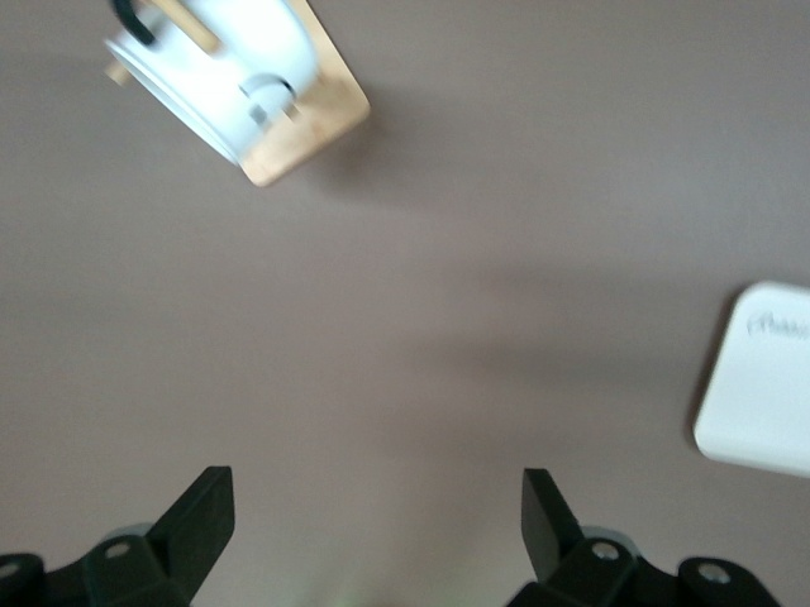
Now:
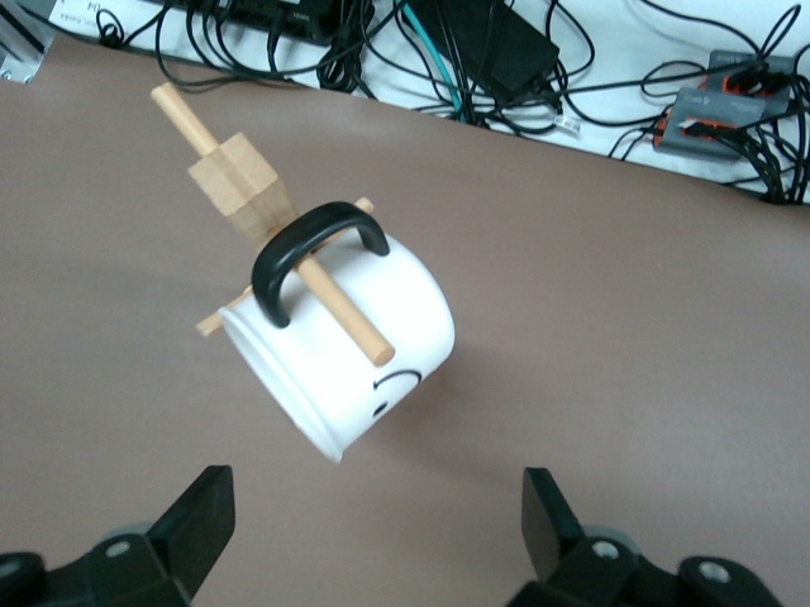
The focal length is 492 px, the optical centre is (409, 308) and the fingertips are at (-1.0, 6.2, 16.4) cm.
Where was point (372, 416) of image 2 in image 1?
[256, 123]
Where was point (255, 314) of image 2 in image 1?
[132, 42]
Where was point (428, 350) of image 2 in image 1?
[287, 59]
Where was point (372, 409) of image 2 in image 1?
[246, 111]
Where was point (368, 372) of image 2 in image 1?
[214, 68]
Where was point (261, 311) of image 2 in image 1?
[133, 37]
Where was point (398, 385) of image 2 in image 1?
[271, 94]
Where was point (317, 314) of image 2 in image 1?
[175, 31]
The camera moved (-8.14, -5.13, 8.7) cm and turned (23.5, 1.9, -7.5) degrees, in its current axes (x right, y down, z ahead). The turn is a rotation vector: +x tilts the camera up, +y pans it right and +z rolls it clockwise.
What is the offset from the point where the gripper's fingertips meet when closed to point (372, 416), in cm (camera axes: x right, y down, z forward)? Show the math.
Match in image 1: (256, 123)
Lens distortion: small
With the camera's turn undone = (256, 123) rotated by (-23.5, -1.9, 7.5) degrees = (260, 314)
Parallax in x = 260 − 372 = -112 px
Pixels from centre = 260 − 409 = -149 px
Depth = (focal length × move right − pixels from centre × move ahead) / parallax = (492 × (-8.14) − (-149) × 8.7) / (-112) = (-4004.88 − (-1296.3)) / (-112) = -2708.58 / (-112) = 24.2 cm
Right of the camera = (x − centre x) × depth / focal length = (372 − 409) × 24.2 / 492 = -1.8 cm
Down from the camera = (y − centre y) × depth / focal length = (416 − 308) × 24.2 / 492 = 5.3 cm
Offset = (right, down, depth) − fingertips = (-1.8, 5.3, 24.2) − (-1.0, 6.2, 16.4) = (-0.8, -0.9, 7.8) cm
Between the fingers? no
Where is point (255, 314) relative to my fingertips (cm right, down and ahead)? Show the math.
Match in image 1: (132, 42)
Lens distortion: small
With the camera's turn undone = (132, 42) rotated by (-23.5, -1.9, 7.5) degrees = (169, 233)
Parallax in x = 169 − 255 = -86 px
Pixels from centre = 169 − 409 = -240 px
Depth = (focal length × move right − pixels from centre × move ahead) / parallax = (492 × (-8.14) − (-240) × 8.7) / (-86) = (-4004.88 − (-2088)) / (-86) = -1916.88 / (-86) = 22.3 cm
Right of the camera = (x − centre x) × depth / focal length = (255 − 409) × 22.3 / 492 = -7.0 cm
Down from the camera = (y − centre y) × depth / focal length = (314 − 308) × 22.3 / 492 = 0.3 cm
Offset = (right, down, depth) − fingertips = (-7.0, 0.3, 22.3) − (-1.0, 6.2, 16.4) = (-6.0, -5.9, 5.9) cm
Between the fingers? no
